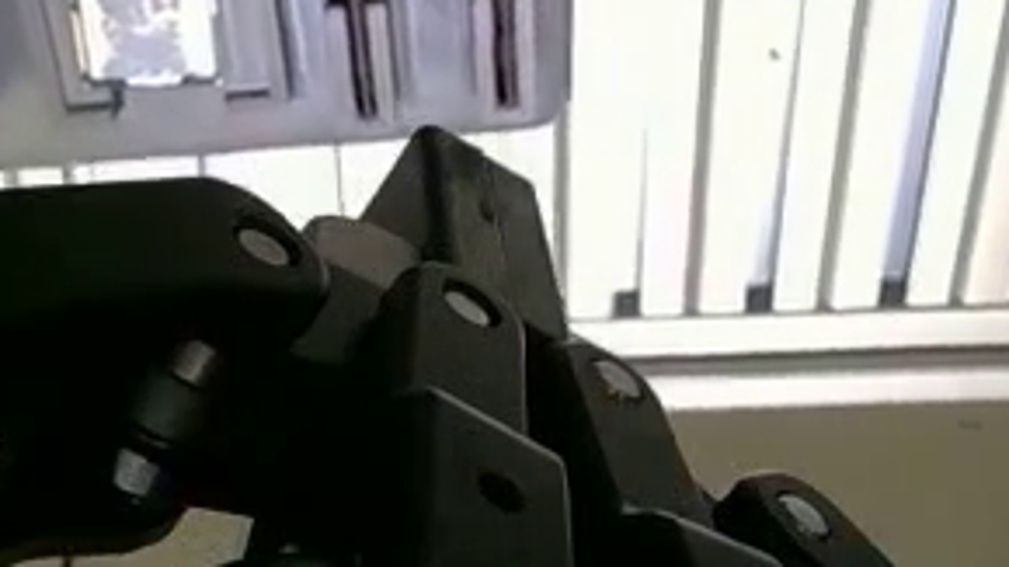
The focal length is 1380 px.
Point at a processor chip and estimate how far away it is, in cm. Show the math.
Location: (144, 8)
Endpoints: (76, 22), (215, 17)
Apparent size = √((215 - 76)² + (22 - 17)²) = 139 px
Physical size ≈ 3.5 cm
Depth = focal length × physical size / apparent size = 1380 × 3.5 / 139 = 34.7 cm
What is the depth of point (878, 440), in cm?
45.5
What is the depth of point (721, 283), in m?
0.409
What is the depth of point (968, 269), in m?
0.406
